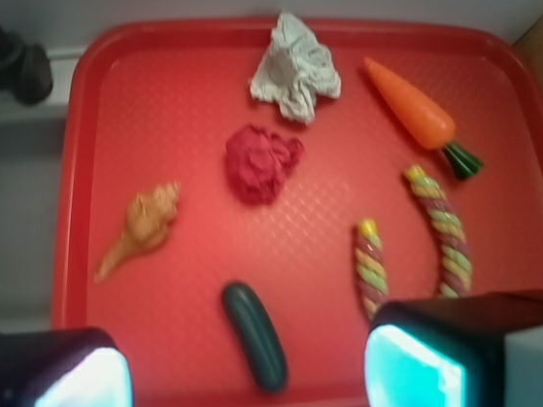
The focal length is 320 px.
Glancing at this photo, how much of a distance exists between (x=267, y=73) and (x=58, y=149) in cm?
17.8

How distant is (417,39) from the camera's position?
0.962 ft

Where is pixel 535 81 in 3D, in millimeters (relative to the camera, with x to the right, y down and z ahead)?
(256, -119, 300)

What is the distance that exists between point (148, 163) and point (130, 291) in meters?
0.097

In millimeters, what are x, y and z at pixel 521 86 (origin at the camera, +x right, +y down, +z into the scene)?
(239, -112, 300)

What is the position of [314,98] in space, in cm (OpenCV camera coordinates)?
(3.4, -8.4, 26.2)

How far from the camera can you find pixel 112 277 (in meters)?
0.220

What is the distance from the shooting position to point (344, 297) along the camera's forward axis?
23.7cm

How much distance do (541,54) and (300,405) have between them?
389 millimetres

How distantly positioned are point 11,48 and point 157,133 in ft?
0.454

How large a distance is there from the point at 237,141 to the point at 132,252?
110 mm

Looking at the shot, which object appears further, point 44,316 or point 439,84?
point 439,84

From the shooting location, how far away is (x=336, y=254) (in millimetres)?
244

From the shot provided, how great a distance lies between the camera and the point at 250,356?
0.206 meters

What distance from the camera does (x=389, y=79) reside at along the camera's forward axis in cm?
27.3

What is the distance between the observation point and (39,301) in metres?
0.213

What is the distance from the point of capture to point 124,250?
0.221 metres

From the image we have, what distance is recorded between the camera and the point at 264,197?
0.791 ft

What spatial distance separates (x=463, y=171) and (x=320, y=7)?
0.184 meters
